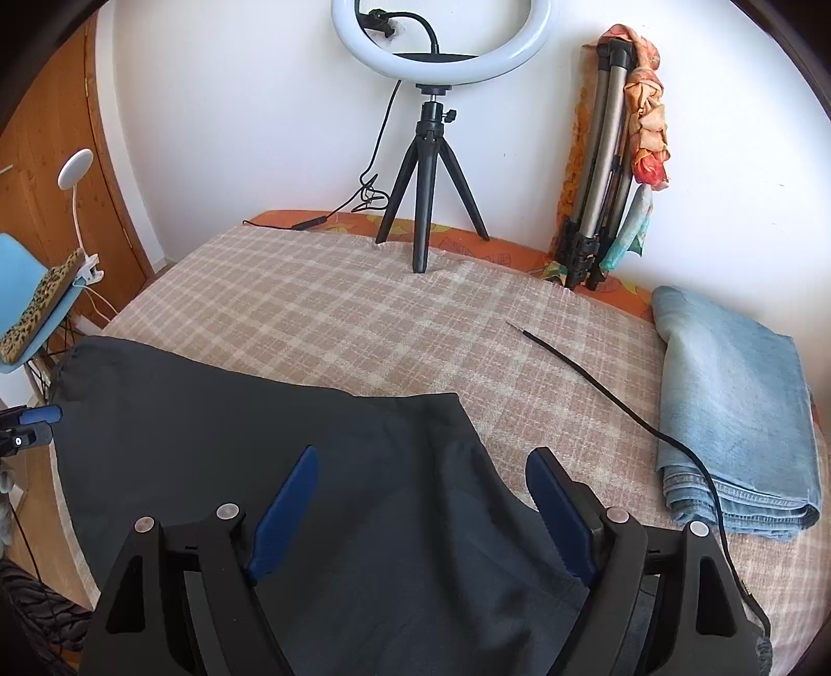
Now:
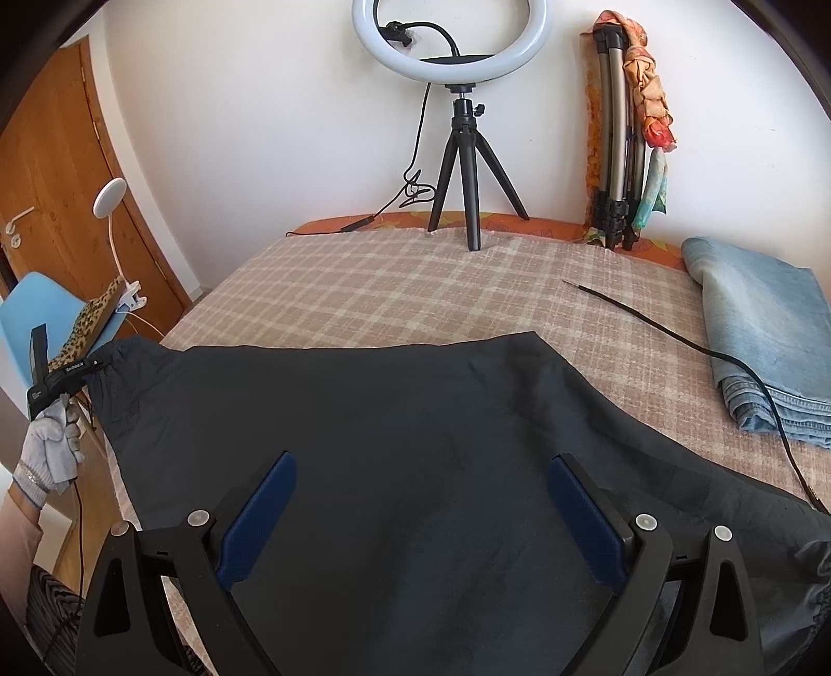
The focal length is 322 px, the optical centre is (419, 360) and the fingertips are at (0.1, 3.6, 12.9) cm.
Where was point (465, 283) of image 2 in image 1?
[398, 311]
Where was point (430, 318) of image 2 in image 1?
[351, 351]
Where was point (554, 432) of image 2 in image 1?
[450, 518]
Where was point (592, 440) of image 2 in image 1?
[490, 534]
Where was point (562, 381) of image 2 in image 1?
[468, 463]
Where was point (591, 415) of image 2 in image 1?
[492, 506]
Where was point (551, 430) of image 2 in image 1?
[447, 516]
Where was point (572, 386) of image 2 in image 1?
[477, 471]
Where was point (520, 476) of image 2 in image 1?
[409, 556]
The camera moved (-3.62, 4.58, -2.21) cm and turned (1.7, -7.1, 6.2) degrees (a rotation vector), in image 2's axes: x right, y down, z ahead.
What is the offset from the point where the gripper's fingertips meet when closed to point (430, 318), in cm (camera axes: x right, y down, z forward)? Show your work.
Same point in image 1: (351, 351)
Lens distortion: small
Corrected for the turn = (351, 351) rotated by (-1.7, 7.1, -6.2) degrees = (392, 366)
Disparity in y = 366 - 318 = 48 px
Pixels from centre = 366 - 360 = 6 px
Depth = (focal length * move down - pixels from centre * move ahead) / disparity = (322 * 4.58 - 6 * (-2.21)) / 48 = (1474.76 - (-13.26)) / 48 = 1488.02 / 48 = 31.0 cm
Right of the camera = (x - centre x) * depth / focal length = (430 - 419) * 31.0 / 322 = 1.1 cm
Down from the camera = (y - centre y) * depth / focal length = (318 - 360) * 31.0 / 322 = -4.0 cm
Offset = (right, down, depth) - fingertips = (1.1, -4.0, 31.0) - (0.1, 3.6, 12.9) = (1.0, -7.6, 18.1) cm
Between the fingers? no
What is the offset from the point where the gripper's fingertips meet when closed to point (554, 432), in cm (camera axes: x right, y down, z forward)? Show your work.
Same point in image 1: (450, 518)
Lens distortion: too large to triangulate
Depth by eye ≈ 17.5 cm
Right of the camera ≈ 8.0 cm
Down from the camera ≈ 4.2 cm
Offset = (right, down, depth) - fingertips = (8.0, 4.2, 17.5) - (0.1, 3.6, 12.9) = (7.9, 0.6, 4.6) cm
Between the fingers? no
